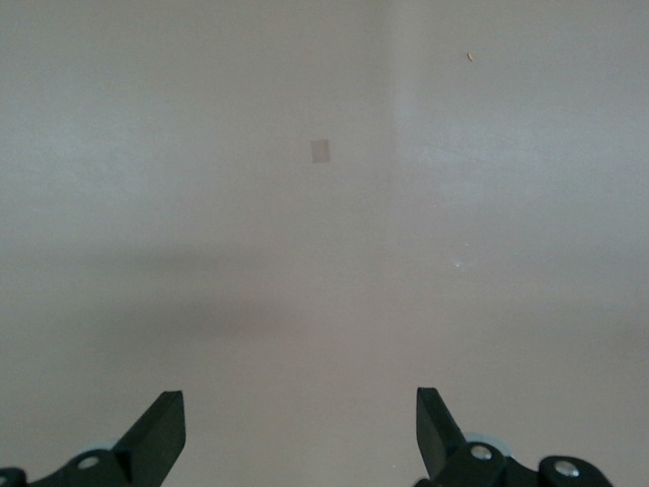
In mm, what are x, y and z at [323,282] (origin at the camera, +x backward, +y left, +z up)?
(-553, 5, -49)

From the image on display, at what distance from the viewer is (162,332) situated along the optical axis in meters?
0.562

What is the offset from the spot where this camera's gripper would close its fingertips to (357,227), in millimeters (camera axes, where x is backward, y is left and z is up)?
(-379, -51, 90)

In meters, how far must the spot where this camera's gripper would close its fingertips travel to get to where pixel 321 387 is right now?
0.433

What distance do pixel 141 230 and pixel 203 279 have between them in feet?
0.355

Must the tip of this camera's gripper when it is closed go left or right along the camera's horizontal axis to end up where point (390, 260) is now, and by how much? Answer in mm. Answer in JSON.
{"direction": "right", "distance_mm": 99}

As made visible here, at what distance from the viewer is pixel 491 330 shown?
1.845ft

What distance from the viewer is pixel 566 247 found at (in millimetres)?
547

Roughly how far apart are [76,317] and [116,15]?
0.413 metres

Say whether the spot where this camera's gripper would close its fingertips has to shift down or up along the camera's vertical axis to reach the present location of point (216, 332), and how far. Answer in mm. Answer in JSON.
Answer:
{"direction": "down", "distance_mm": 59}

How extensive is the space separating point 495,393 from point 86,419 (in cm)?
60.6

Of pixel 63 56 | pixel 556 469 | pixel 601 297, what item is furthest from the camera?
pixel 601 297

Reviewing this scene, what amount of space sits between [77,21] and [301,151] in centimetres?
33.4

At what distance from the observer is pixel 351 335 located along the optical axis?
1.848 ft

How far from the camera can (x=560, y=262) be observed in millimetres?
550

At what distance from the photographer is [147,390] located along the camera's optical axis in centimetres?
57.3

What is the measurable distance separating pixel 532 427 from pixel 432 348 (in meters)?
0.199

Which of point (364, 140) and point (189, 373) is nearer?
point (364, 140)

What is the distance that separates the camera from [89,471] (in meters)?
0.100

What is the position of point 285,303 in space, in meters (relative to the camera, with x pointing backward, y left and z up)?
(-0.557, 0.060, -0.079)

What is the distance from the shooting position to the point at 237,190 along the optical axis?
0.536 meters

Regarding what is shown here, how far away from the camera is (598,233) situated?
1.786 ft

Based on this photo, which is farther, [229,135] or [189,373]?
[189,373]

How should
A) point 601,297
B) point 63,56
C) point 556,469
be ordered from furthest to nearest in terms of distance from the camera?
point 601,297
point 63,56
point 556,469

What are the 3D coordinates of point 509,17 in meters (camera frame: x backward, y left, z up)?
(-0.508, -0.237, 0.300)

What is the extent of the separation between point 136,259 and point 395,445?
0.466 meters
